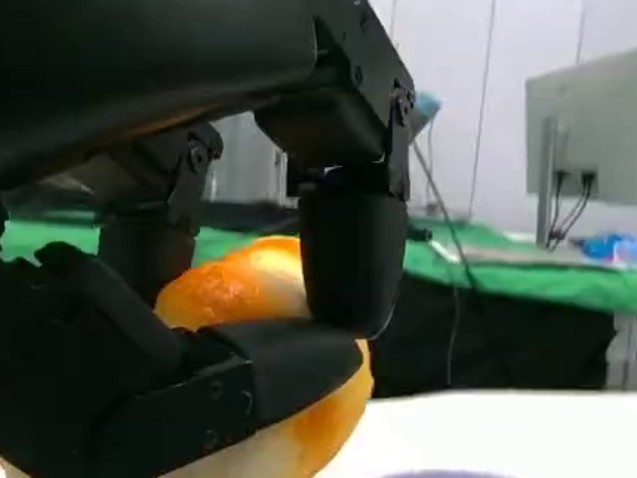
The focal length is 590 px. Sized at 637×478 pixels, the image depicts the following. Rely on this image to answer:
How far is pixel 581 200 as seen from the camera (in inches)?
61.51

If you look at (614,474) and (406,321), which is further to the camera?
(406,321)

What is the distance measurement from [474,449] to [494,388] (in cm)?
49.1

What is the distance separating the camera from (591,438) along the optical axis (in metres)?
0.533

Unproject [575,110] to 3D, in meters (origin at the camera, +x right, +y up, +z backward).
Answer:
(0.673, 0.339, -1.512)

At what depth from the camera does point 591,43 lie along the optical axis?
224.6 centimetres

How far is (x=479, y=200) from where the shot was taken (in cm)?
230.8

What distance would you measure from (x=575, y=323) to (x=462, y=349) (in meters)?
0.198

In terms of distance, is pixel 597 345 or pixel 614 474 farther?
pixel 597 345

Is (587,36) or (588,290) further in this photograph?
(587,36)

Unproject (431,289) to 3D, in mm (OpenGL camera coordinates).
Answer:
(179, -80, -924)

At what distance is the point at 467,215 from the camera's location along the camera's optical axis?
7.566 feet

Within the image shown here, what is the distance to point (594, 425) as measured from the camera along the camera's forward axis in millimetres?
563

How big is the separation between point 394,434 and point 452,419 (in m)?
0.076

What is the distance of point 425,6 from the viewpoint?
2.204m

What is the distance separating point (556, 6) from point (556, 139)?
956 millimetres

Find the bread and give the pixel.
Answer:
(231, 471)

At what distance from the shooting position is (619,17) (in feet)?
7.308
